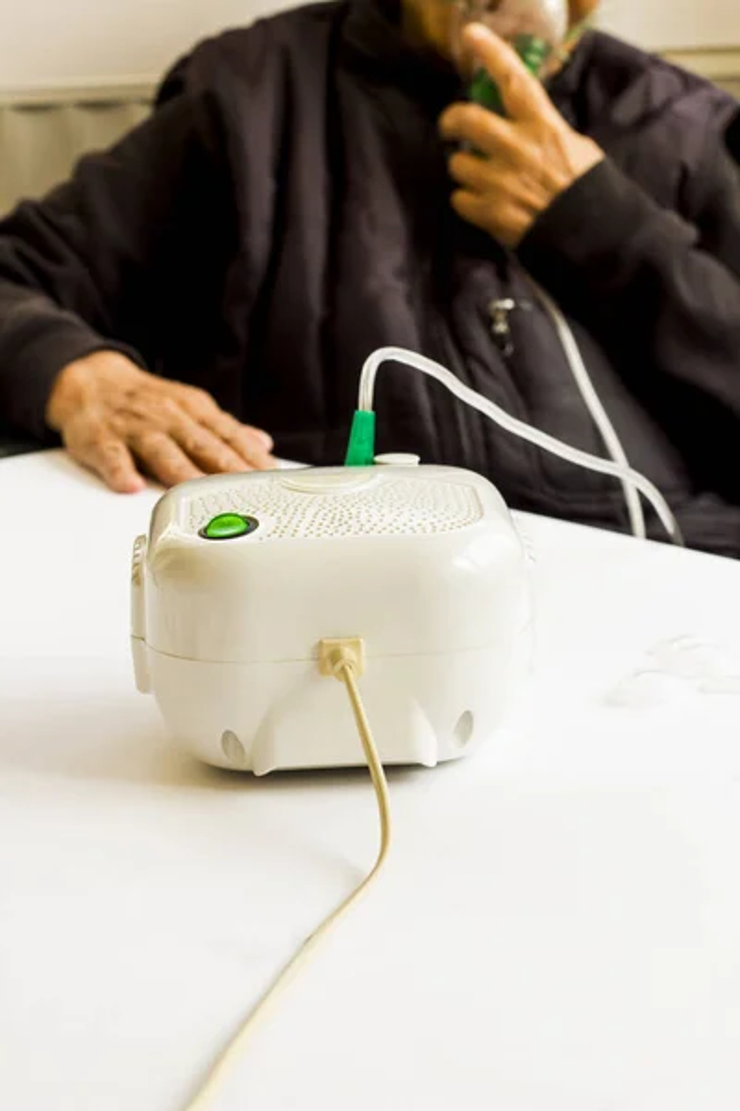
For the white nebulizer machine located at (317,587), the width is 17.0 centimetres.
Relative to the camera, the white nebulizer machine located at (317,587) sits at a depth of 77.5 centimetres.
